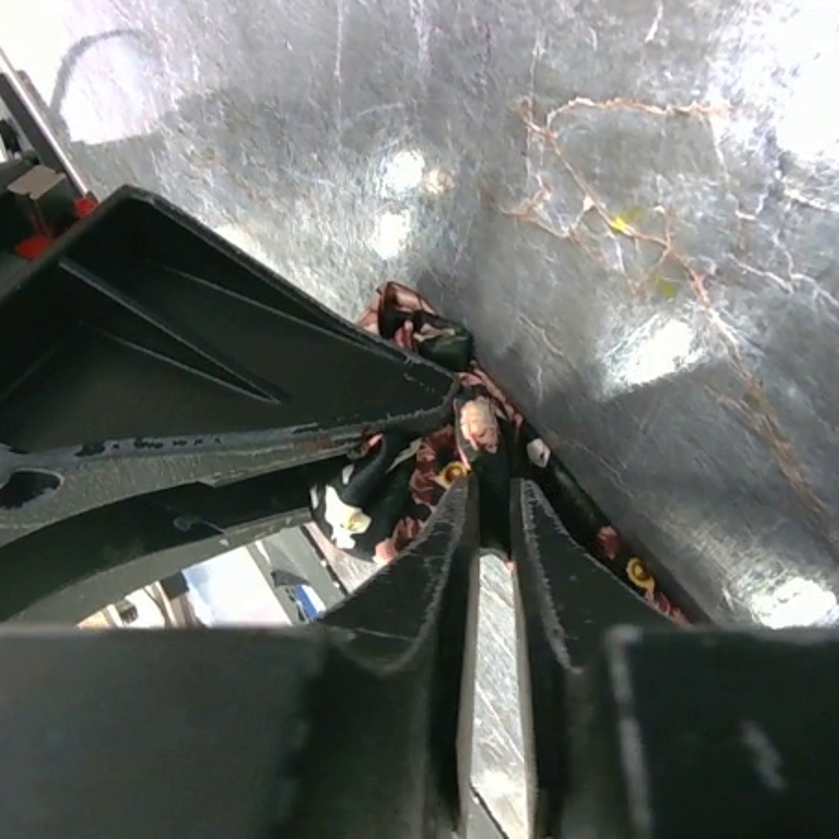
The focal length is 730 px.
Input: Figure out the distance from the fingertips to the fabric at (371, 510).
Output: 26 millimeters
